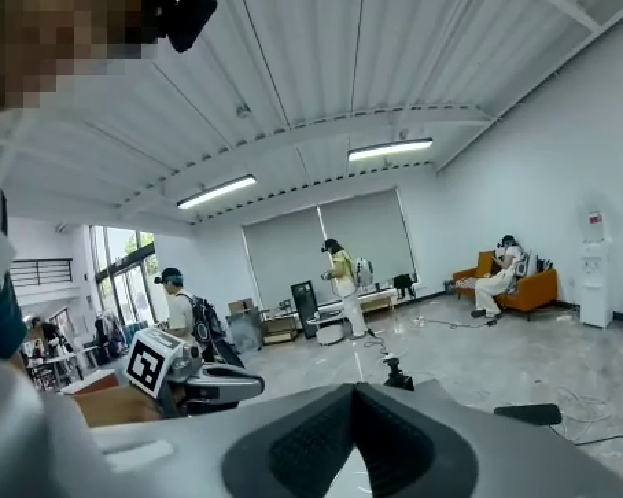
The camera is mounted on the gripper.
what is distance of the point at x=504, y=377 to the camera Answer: 1.01m.
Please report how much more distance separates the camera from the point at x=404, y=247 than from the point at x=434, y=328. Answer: 1.77m.
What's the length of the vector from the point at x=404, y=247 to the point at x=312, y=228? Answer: 2.05m.
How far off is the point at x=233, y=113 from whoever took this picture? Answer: 1.99m.
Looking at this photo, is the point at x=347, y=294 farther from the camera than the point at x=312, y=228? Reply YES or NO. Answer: NO.
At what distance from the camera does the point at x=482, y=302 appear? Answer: 2.25m.
